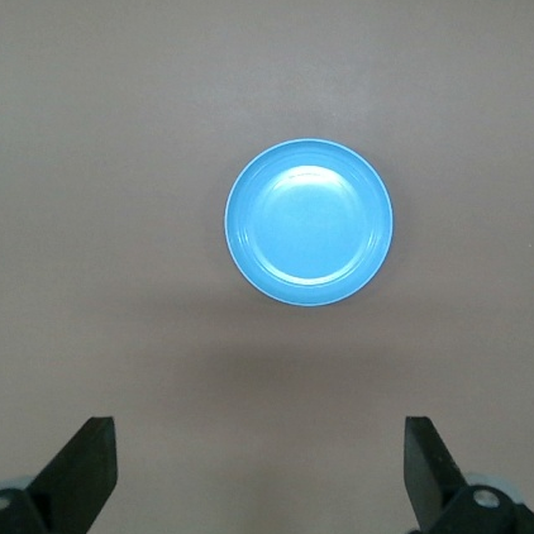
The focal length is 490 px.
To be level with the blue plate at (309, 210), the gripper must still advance 433 mm.
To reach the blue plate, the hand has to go right.
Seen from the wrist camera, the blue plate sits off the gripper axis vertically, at 62 mm up.
